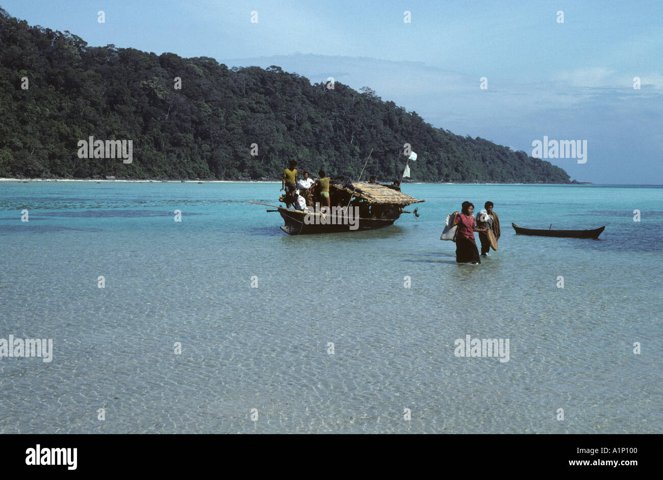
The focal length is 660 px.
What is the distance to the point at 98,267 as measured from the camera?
13.7 meters

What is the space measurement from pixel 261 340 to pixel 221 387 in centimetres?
175

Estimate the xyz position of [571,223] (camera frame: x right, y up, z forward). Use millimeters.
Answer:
(12226, 843, 33594)

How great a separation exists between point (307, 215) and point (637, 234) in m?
12.6

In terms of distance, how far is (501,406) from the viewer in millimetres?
5352

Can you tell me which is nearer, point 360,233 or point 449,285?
point 449,285

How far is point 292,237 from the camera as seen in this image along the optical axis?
21.6m

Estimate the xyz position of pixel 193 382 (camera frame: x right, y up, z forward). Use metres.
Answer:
(-1.24, -1.28, 5.94)

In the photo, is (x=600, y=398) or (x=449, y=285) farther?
(x=449, y=285)

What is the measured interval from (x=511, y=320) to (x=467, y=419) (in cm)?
393

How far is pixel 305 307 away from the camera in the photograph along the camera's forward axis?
964 cm

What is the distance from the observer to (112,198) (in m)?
49.4

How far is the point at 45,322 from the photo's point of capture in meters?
8.40

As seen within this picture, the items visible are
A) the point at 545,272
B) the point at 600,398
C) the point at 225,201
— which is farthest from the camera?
the point at 225,201

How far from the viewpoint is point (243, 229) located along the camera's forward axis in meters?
25.3

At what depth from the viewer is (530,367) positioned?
6492 millimetres

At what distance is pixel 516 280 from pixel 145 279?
22.7ft

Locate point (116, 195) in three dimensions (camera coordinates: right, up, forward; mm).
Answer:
(-17966, 3687, 55219)

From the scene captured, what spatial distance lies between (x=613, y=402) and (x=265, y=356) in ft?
10.9

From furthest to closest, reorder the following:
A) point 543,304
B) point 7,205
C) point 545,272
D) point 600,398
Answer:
point 7,205, point 545,272, point 543,304, point 600,398

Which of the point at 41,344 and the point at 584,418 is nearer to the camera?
the point at 584,418

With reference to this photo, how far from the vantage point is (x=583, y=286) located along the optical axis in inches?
468

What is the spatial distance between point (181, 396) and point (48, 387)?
1240 mm
